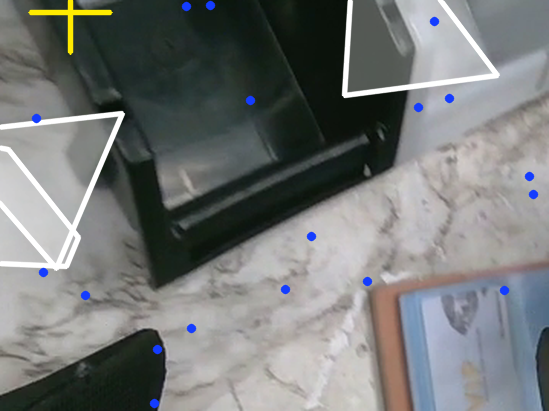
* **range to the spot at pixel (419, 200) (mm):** 339
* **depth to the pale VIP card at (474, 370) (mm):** 324
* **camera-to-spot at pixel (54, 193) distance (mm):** 277
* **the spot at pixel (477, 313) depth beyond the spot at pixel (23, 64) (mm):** 51
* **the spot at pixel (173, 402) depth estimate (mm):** 279
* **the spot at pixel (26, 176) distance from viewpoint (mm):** 274
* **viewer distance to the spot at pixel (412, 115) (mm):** 281
